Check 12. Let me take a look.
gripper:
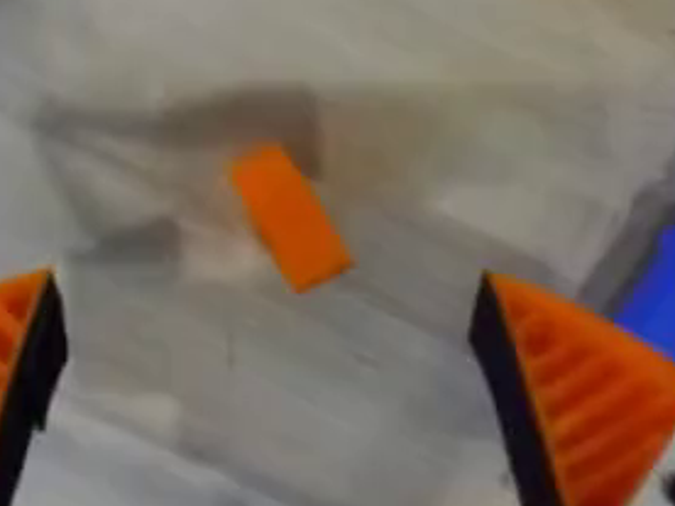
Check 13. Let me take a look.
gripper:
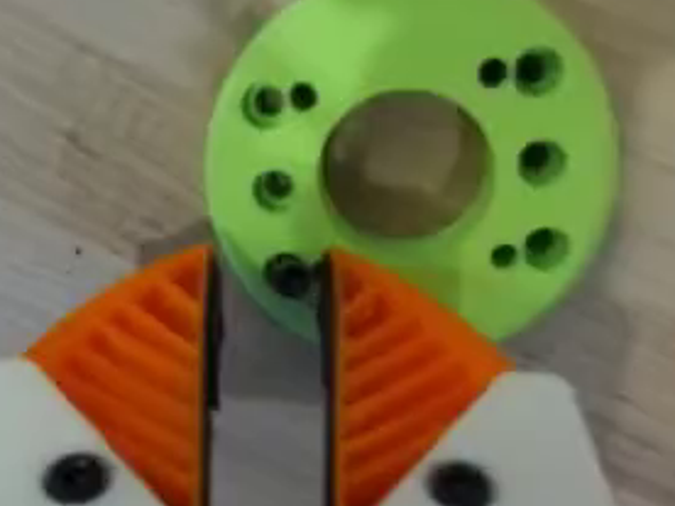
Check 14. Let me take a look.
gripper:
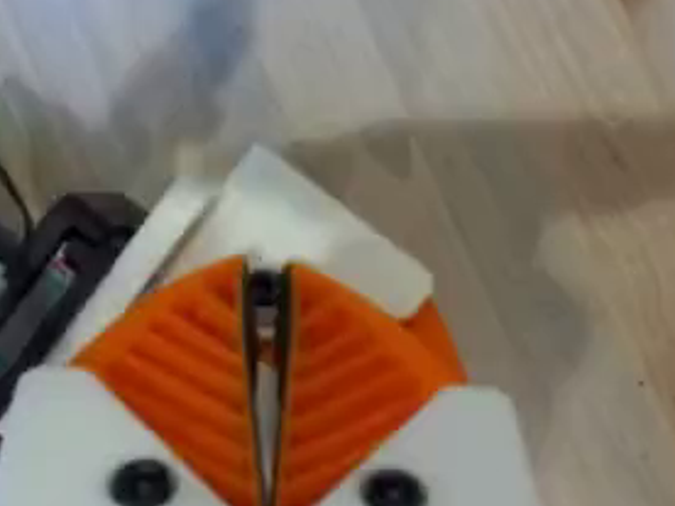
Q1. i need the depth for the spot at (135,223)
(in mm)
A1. 201 mm or so.

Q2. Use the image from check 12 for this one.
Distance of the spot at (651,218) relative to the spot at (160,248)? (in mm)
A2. I'd say 198 mm.

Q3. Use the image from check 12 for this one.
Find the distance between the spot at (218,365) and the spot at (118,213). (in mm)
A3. They're about 71 mm apart.

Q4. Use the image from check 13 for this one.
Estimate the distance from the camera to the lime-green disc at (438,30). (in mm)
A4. It's roughly 193 mm from the lens.

